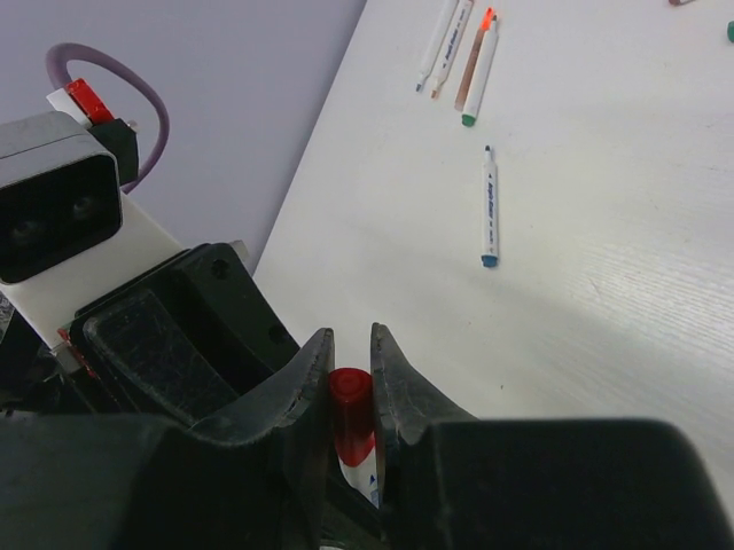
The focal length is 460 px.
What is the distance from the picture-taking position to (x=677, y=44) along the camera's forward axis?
287 mm

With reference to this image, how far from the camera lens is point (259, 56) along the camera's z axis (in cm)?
64.5

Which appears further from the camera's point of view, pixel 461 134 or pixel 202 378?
pixel 461 134

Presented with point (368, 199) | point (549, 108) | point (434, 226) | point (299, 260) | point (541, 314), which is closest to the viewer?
point (541, 314)

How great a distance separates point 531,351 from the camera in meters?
0.311

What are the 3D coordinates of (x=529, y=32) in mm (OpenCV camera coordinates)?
(142, -217, 396)

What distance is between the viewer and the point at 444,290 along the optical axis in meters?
0.393

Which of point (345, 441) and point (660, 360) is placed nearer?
point (345, 441)

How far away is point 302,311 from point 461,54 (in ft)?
1.148

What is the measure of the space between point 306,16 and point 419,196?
0.385 metres

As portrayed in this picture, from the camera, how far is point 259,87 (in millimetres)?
660

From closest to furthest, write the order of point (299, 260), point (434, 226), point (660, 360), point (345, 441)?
point (345, 441), point (660, 360), point (434, 226), point (299, 260)

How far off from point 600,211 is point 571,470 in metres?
0.306

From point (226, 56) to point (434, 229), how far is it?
419 mm

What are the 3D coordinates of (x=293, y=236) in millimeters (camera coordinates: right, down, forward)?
(-111, -61, 663)

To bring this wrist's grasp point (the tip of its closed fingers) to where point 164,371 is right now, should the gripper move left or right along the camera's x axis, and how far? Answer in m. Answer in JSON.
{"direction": "left", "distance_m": 0.062}

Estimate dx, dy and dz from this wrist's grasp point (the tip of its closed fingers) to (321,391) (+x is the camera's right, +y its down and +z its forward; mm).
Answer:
(-5, 6, -48)

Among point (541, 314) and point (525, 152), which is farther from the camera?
point (525, 152)

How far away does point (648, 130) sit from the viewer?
0.943ft

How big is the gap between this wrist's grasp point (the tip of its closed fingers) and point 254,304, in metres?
0.046

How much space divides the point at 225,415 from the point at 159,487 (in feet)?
0.156

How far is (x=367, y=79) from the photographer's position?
61.3cm

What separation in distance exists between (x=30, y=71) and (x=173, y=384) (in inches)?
22.96

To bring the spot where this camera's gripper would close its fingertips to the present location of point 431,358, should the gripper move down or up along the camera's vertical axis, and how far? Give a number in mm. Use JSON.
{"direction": "down", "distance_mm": 48}

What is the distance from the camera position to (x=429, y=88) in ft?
1.612

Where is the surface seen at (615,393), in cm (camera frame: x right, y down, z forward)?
(14.3, 6.7, 26.1)

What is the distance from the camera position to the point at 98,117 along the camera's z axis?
153 mm
